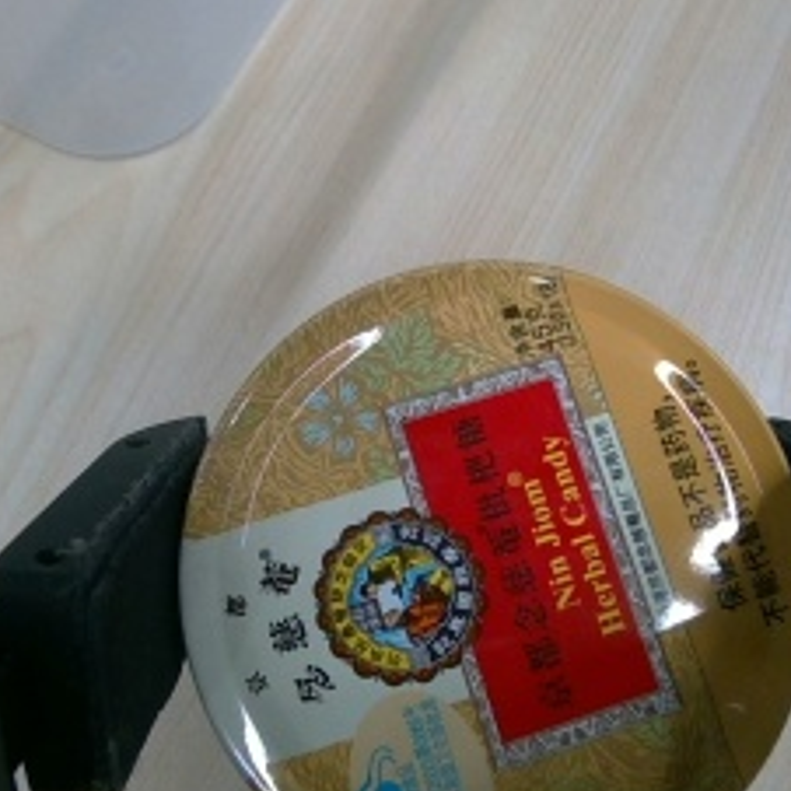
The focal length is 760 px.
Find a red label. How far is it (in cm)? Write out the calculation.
Pixel: (495, 456)
Edges: (483, 401), (581, 715)
Apparent span = √((581 - 483)² + (715 - 401)²) = 329 px
Physical span ≈ 3.4 cm
Depth = focal length · physical span / apparent span = 760 · 3.4 / 329 = 7.9 cm
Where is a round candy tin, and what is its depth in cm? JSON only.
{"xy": [495, 582], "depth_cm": 7.8}
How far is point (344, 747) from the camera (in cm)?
7.6
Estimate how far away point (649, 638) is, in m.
0.078
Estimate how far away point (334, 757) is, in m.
0.076
